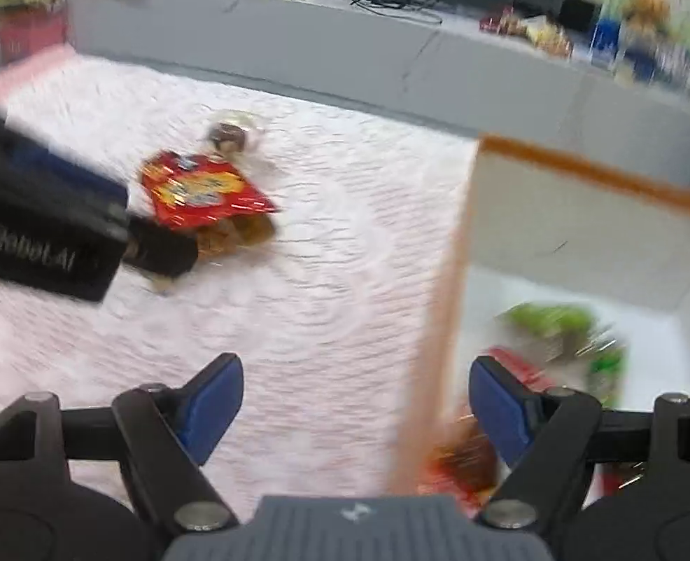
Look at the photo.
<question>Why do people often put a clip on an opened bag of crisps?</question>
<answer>It keeps air and moisture out so the crisps stay crunchy.</answer>
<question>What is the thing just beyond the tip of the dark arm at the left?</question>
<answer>A shiny red and yellow packet</answer>
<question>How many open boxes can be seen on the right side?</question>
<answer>There is one open box on the right.</answer>
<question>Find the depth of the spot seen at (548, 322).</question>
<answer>Estimated at 31 cm.</answer>
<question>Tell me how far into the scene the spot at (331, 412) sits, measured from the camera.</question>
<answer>It's 30 cm away.</answer>
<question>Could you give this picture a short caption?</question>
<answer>Robot gripper tidying up packets</answer>
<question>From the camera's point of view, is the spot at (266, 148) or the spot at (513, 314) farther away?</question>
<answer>The spot at (266, 148) is deeper.</answer>
